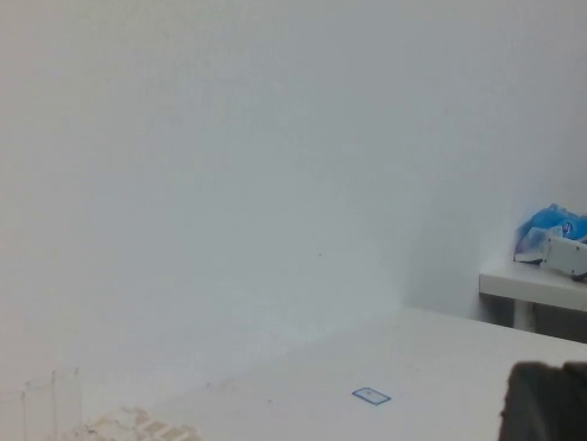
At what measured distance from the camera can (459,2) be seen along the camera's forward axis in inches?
27.88

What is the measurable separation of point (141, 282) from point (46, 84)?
0.15m

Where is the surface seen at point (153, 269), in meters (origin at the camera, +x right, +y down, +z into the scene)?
(-0.103, 0.036, 0.529)

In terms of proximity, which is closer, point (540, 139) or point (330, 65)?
point (330, 65)

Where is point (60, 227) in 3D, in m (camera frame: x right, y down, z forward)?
(-0.154, 0.005, 0.474)

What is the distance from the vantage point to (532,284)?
2.685 feet

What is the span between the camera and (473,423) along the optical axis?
0.54 metres

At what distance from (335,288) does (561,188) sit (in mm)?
388

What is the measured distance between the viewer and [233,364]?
1.970 ft

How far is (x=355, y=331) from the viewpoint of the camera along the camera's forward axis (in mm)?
706

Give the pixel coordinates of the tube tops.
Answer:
[26, 432]

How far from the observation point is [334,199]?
0.65 metres

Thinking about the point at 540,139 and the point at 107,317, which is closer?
the point at 107,317

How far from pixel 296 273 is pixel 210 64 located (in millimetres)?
200

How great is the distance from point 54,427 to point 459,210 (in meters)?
0.53

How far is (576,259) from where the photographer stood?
816mm

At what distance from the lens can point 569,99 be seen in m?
0.88
